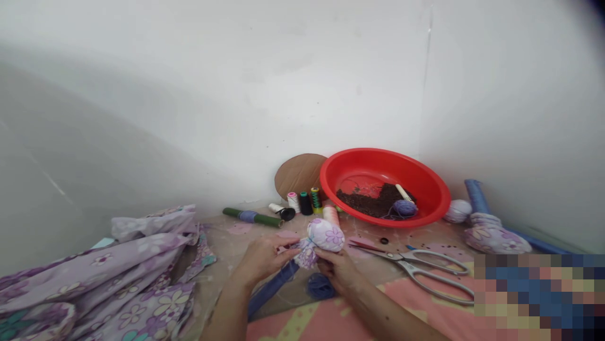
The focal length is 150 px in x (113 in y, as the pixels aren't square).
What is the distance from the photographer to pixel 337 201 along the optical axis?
431 millimetres

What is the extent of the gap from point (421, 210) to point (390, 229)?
0.436 ft

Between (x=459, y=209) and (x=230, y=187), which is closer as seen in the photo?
(x=459, y=209)

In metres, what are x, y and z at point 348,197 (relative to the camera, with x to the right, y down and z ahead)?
(0.197, 0.145, 0.571)

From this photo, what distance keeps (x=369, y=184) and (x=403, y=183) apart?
119 millimetres

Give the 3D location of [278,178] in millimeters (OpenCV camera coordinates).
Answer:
(-71, 48, 564)

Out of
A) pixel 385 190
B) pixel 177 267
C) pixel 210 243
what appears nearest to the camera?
pixel 177 267

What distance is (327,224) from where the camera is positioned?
0.305 m

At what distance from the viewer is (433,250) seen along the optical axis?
0.367 m

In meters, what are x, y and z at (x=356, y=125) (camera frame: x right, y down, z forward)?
(0.237, -0.233, 0.594)

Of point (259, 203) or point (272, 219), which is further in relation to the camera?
point (259, 203)

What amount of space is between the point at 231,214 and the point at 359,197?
20.23 inches

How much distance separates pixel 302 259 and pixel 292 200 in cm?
28.0

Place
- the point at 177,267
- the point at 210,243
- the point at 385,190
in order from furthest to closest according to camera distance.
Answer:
1. the point at 385,190
2. the point at 210,243
3. the point at 177,267

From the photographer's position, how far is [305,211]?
1.869 feet

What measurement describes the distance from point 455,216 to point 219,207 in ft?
2.683

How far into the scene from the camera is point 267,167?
61.2 centimetres

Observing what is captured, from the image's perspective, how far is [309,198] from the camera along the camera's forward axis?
1.862 feet

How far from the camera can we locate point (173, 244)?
0.362m

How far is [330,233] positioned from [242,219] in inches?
15.43

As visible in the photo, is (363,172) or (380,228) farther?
(363,172)

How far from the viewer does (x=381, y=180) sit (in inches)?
24.55

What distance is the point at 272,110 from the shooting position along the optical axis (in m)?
0.521
